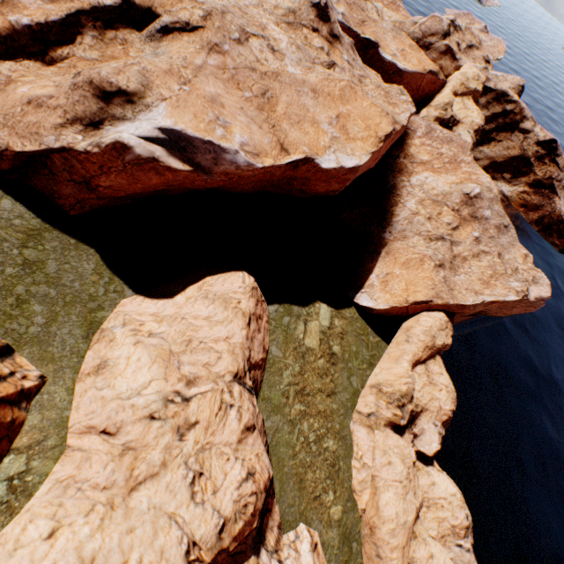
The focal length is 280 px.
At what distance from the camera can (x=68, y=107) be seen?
45.5 ft

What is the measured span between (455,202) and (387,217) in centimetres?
893

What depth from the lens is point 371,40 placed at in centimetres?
3862

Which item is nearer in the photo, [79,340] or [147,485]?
[147,485]

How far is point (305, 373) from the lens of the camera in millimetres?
21078

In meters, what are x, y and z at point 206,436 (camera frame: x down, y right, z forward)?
(7.01, -3.41, 12.77)

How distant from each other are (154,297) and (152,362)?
4.30 meters

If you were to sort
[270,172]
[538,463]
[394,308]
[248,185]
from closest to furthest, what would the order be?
[270,172], [248,185], [394,308], [538,463]

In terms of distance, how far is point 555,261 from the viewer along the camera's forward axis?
50.6 metres

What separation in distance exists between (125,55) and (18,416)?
832 inches

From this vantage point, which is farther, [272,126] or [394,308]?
[394,308]

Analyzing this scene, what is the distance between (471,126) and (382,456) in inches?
1994

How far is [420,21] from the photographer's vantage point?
5538 cm

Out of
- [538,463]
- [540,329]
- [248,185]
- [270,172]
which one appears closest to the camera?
[270,172]

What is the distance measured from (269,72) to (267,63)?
2.83ft

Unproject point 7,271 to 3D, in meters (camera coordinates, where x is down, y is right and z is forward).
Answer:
(-0.48, -13.00, 13.36)

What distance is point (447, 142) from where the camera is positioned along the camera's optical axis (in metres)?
37.5

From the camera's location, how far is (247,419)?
14000mm

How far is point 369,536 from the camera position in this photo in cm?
1808

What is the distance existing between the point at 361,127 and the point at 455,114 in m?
33.2

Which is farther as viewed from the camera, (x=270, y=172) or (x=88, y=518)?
(x=270, y=172)

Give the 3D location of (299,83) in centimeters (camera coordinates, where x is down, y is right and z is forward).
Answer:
(-1621, 140, 2300)

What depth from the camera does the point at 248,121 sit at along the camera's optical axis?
752 inches
